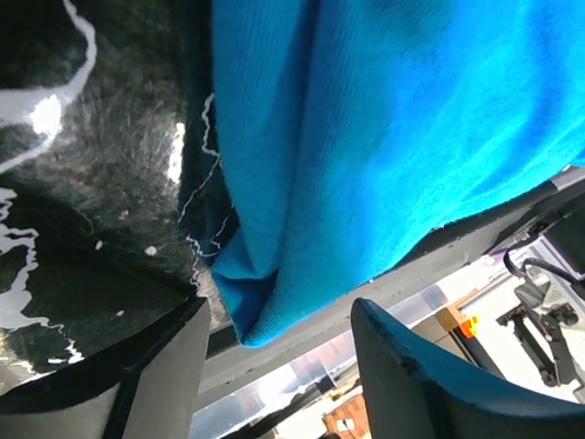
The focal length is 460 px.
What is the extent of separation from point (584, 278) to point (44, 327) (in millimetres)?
473

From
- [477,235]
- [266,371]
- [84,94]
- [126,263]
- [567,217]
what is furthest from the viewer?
[567,217]

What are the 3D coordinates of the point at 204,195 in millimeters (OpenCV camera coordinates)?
(-19, -5, 98)

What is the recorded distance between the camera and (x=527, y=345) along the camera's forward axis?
142.5cm

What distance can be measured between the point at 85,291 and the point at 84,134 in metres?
0.050

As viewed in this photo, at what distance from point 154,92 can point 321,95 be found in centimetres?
2.5

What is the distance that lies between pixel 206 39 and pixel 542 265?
471 mm

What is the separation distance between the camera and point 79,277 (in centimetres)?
9.7

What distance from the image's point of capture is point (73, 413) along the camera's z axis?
0.054 m

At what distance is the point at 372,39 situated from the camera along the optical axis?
2.60 inches

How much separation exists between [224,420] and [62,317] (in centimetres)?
41.5

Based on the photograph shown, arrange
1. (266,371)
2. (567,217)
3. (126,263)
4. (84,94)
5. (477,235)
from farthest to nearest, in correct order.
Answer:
(567,217) → (477,235) → (266,371) → (126,263) → (84,94)

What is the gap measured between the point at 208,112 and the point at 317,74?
0.77 inches

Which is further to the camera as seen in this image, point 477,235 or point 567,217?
point 567,217

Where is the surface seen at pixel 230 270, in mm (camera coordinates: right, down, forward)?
(-16, 13, 119)

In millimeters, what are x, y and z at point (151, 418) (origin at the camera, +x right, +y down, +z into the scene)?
(-28, 39, 87)

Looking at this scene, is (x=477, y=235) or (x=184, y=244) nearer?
(x=184, y=244)

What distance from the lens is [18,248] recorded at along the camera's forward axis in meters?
0.078

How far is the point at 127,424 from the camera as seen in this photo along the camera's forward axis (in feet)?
0.240

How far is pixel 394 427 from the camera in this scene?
8.8 centimetres

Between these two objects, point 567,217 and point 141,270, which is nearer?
point 141,270

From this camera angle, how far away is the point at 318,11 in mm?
64

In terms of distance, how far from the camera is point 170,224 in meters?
0.100
